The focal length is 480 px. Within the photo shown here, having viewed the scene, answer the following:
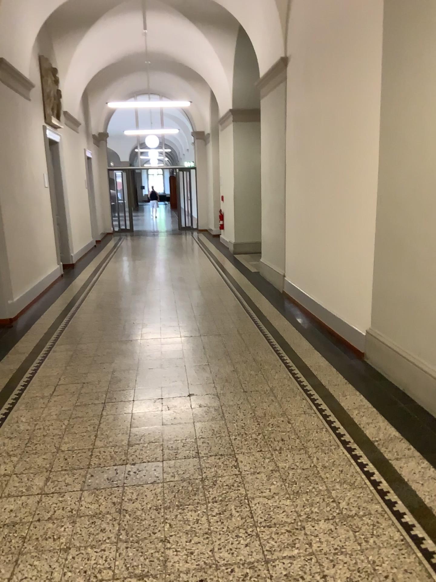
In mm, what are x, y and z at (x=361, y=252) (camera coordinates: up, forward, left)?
(315, 4121, -1216)

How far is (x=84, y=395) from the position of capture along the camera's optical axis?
138 inches

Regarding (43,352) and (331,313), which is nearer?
(43,352)

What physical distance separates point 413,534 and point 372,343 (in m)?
2.05

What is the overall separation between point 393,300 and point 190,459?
198 centimetres

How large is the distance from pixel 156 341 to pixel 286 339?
127cm

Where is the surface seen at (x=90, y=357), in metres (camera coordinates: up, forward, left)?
(-0.60, 4.29, 1.14)

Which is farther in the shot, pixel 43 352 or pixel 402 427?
pixel 43 352

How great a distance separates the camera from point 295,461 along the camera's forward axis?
2607 millimetres

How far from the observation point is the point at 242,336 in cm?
480

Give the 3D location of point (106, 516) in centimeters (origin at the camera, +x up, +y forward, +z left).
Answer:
(-104, 221, 52)

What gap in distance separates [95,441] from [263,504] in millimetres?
1125

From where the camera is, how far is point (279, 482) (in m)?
2.43

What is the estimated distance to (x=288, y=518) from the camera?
2.16 meters

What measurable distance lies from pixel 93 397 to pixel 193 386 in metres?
0.73

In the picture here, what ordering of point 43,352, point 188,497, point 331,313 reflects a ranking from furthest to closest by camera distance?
point 331,313 → point 43,352 → point 188,497

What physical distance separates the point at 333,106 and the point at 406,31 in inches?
54.2

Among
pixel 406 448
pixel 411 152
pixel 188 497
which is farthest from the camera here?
pixel 411 152

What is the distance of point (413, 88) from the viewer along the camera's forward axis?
3.13 meters

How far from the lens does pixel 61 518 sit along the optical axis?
221 cm

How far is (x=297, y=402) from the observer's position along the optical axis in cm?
332

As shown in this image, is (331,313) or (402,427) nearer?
(402,427)

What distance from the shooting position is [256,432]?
2.93 meters
